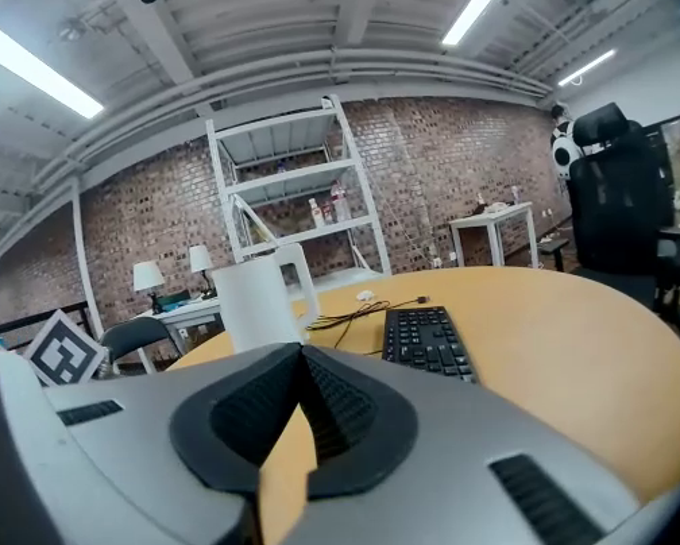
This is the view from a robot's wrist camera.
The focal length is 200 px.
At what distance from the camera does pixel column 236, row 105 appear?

About 59.3 in

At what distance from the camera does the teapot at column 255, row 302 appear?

About 14.2 in

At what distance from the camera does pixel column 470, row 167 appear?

About 86.5 in

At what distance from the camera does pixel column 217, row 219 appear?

About 65.1 in

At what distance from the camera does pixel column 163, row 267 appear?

About 62.0 in

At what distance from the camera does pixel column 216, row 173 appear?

About 41.2 in

